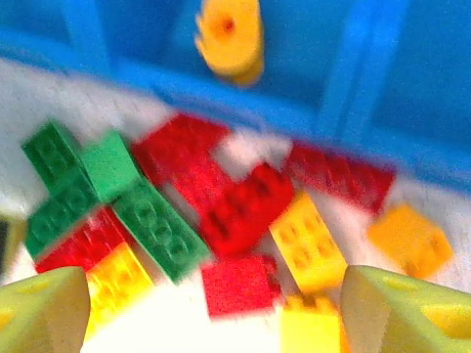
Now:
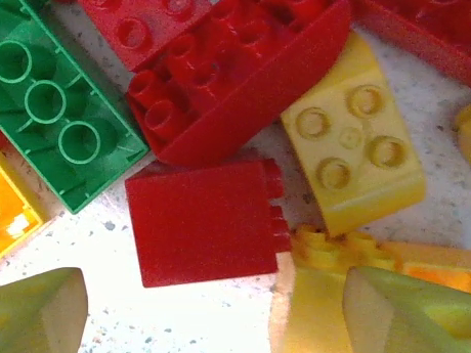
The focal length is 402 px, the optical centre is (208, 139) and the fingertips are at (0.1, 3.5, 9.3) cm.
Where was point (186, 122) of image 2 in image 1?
[225, 237]
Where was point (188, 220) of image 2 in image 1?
[230, 283]
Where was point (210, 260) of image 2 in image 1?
[241, 304]
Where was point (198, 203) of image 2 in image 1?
[233, 275]
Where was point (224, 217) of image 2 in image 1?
[247, 282]
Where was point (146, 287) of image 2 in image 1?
[211, 319]
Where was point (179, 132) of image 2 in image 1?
[222, 241]
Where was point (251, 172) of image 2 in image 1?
[258, 261]
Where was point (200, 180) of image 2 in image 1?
[234, 265]
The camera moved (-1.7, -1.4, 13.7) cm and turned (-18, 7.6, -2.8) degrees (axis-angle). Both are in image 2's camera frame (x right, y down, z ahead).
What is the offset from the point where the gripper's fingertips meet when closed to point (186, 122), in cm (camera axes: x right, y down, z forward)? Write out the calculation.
Match in image 1: (225, 237)
Lens distortion: small
Without the rotation = (225, 237) rotated by (18, -7.6, 2.8) degrees = (170, 108)
Disparity in x = 170 - 186 = -16 px
Pixels from centre = 170 - 208 = -38 px
Depth = (focal length * move right - pixels from centre * move ahead) / disparity = (402 * (-1.7) - (-38) * 13.7) / (-16) = (-683.4 - (-520.6)) / (-16) = -162.8 / (-16) = 10.2 cm
Right of the camera = (x - centre x) * depth / focal length = (186 - 208) * 10.2 / 402 = -0.6 cm
Down from the camera = (y - centre y) * depth / focal length = (122 - 139) * 10.2 / 402 = -0.4 cm
From the fingertips = (right, down, depth) - fingertips = (-0.6, -0.4, 10.2) - (0.1, 3.5, 9.3) = (-0.7, -3.9, 0.9) cm
Between the fingers? no
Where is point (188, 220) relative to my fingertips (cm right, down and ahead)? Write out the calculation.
Match in image 1: (230, 283)
Lens distortion: small
Without the rotation = (230, 283) rotated by (18, -7.6, 2.8) degrees = (173, 151)
Disparity in y = 151 - 220 = -69 px
Pixels from centre = 151 - 139 = 12 px
Depth = (focal length * move down - pixels from centre * move ahead) / disparity = (402 * (-1.4) - 12 * 13.7) / (-69) = (-562.8 - 164.4) / (-69) = -727.2 / (-69) = 10.5 cm
Right of the camera = (x - centre x) * depth / focal length = (188 - 208) * 10.5 / 402 = -0.5 cm
Down from the camera = (y - centre y) * depth / focal length = (220 - 139) * 10.5 / 402 = 2.1 cm
From the fingertips = (right, down, depth) - fingertips = (-0.5, 2.1, 10.5) - (0.1, 3.5, 9.3) = (-0.6, -1.4, 1.2) cm
Between the fingers? no
